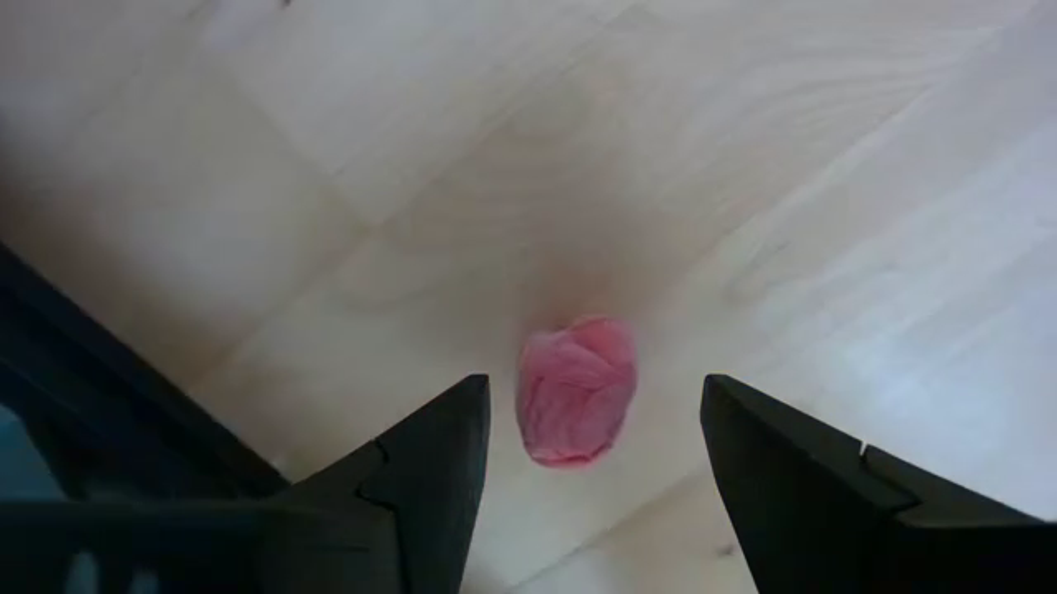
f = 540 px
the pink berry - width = 0.02 metres
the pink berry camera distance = 0.10 metres
